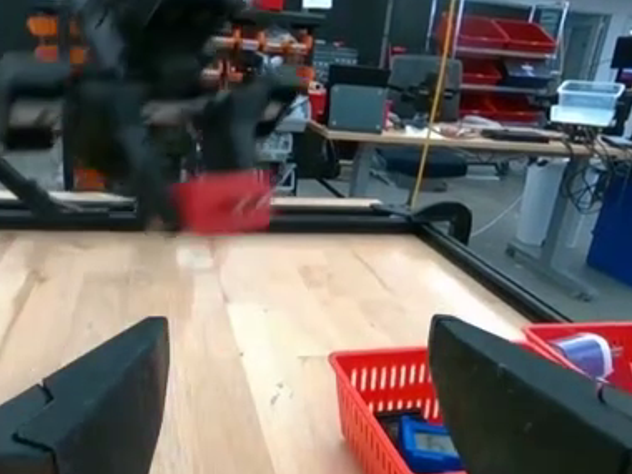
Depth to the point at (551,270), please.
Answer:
About 304.8 centimetres.
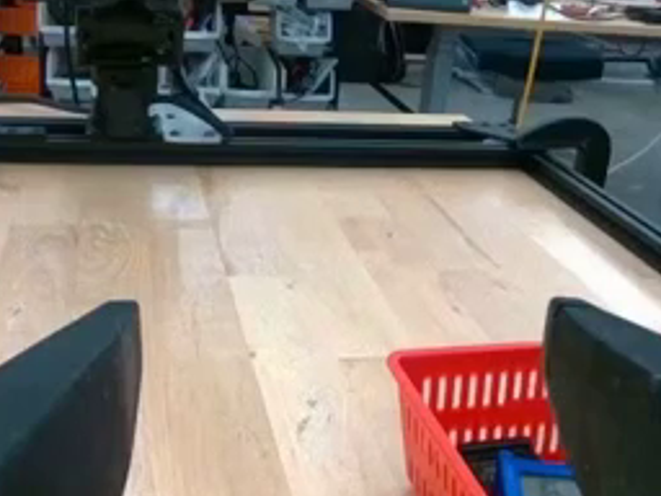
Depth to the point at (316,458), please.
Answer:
About 38.0 centimetres.
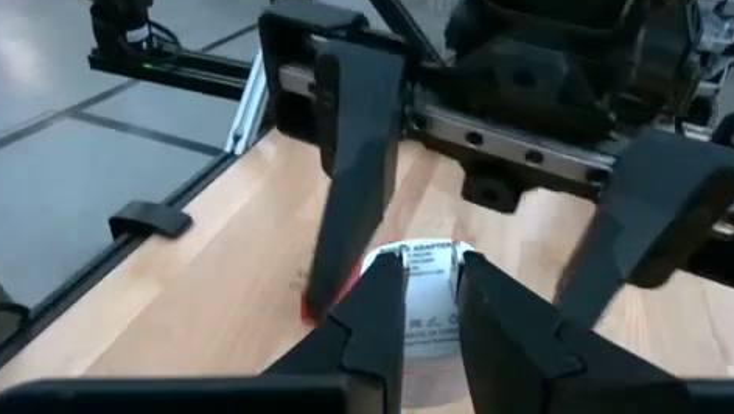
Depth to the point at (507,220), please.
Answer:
About 45.3 centimetres.
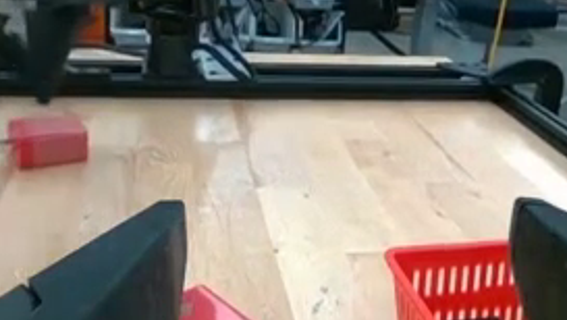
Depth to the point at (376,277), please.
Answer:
About 43.5 centimetres.
